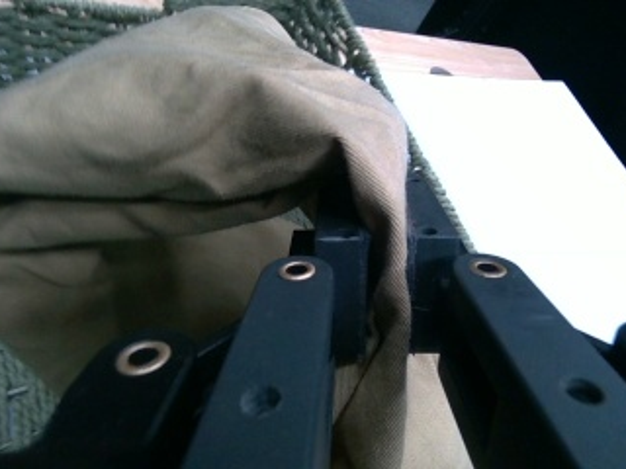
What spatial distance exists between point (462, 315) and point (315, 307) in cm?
2.6

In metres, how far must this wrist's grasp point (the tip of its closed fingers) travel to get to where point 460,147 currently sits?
0.38

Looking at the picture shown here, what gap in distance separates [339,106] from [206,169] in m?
0.04

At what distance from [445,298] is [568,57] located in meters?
1.44

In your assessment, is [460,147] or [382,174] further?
[460,147]

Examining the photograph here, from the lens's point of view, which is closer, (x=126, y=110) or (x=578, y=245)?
(x=126, y=110)

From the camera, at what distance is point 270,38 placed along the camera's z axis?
0.431 ft

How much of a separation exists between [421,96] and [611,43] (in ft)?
3.29

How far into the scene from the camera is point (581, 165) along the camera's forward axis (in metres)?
0.55

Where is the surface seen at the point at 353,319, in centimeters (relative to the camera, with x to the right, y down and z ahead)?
(0.8, 1.7, 8.5)

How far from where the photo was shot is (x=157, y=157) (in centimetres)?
10.4

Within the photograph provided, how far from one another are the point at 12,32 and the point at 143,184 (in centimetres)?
20.7

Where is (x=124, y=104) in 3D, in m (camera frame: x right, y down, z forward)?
(-0.045, -0.031, 0.105)

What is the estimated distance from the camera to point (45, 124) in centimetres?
10.5

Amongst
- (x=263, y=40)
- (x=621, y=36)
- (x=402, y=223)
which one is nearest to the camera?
(x=402, y=223)

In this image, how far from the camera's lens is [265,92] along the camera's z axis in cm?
9.4

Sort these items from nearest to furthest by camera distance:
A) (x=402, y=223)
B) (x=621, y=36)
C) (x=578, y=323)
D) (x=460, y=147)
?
(x=402, y=223) → (x=578, y=323) → (x=460, y=147) → (x=621, y=36)

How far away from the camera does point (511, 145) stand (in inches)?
19.47

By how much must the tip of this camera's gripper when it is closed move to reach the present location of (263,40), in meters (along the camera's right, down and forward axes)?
(-0.028, -0.054, 0.022)

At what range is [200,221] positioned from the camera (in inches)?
4.69

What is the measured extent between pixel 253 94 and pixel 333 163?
23 millimetres

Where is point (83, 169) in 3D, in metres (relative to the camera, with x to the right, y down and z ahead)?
(-0.055, -0.016, 0.106)

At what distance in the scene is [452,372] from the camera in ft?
0.27

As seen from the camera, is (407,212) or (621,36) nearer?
(407,212)

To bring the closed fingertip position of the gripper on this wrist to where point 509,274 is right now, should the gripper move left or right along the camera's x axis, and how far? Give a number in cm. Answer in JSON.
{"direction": "right", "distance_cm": 2.3}

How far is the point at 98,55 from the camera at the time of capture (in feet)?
0.36

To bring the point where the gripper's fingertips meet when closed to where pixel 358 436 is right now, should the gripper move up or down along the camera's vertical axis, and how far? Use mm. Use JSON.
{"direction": "down", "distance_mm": 47}
